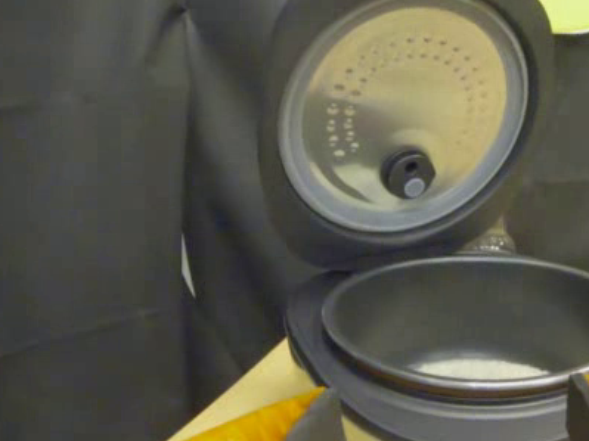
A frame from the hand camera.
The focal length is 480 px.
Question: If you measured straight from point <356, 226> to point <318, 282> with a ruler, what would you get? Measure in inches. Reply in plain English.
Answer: Around 2.5 inches.

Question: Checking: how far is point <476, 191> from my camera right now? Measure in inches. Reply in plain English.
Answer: Somewhere near 16.3 inches.

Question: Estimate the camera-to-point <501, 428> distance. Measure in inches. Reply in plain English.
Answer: 7.4 inches from the camera.

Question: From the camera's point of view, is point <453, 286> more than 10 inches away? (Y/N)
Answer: Y.

